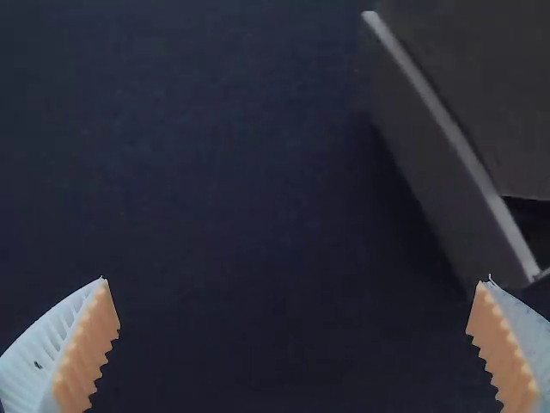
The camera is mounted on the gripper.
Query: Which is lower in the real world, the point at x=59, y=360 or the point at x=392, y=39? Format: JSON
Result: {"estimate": "point at x=392, y=39"}
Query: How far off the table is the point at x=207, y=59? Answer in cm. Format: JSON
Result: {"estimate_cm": 0.0}
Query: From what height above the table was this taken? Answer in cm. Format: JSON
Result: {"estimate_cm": 24.7}
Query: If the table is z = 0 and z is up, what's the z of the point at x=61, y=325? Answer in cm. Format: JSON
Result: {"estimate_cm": 14.5}
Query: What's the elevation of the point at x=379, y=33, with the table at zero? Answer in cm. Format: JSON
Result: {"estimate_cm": 8.8}
